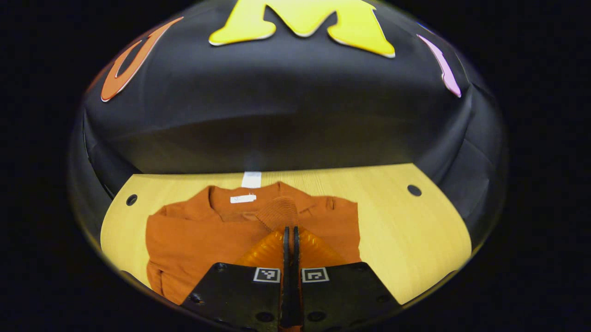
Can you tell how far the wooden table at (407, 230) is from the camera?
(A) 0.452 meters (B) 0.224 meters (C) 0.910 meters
(B)
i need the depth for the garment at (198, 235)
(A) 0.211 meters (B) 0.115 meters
(A)
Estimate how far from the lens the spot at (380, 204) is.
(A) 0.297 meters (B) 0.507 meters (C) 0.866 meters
(A)
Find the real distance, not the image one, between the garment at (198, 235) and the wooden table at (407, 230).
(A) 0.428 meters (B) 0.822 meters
(A)
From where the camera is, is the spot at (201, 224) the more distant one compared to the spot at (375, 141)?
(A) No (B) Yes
(A)
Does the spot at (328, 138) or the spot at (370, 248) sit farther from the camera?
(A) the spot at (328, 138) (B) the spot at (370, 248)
(A)
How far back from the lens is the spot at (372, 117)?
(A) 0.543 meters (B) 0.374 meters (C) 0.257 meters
(C)
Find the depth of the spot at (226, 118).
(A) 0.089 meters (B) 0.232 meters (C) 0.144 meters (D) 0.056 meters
(B)
